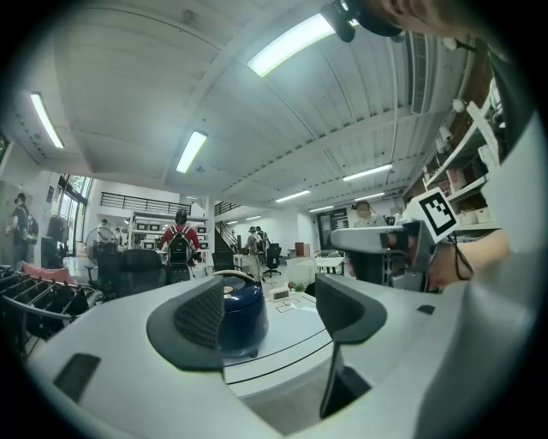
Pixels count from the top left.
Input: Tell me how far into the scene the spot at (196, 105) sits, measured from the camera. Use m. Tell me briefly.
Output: Somewhere near 1.07 metres.
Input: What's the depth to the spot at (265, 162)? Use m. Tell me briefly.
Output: About 2.80 metres from the camera.
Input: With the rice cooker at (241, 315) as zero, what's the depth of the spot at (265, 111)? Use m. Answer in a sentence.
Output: The gap is 1.21 metres.
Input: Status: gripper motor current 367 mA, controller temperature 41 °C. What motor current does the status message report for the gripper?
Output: The status message reports a gripper motor current of 367 mA.
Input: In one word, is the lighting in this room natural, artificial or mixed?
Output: Mixed
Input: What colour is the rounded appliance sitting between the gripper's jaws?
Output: The rounded appliance is dark blue.
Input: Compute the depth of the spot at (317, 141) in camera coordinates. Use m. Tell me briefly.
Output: Roughly 2.12 metres from the viewpoint.
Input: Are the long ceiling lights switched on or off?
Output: The long ceiling lights are switched on.
